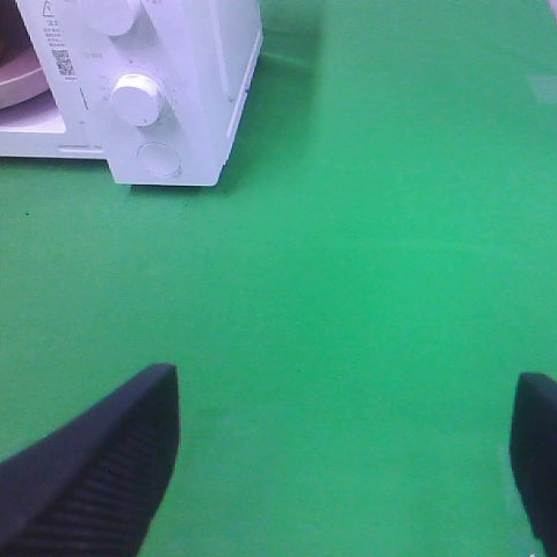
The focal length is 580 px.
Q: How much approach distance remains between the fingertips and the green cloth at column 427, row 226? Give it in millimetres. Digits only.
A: 380
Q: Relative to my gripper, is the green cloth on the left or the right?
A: right
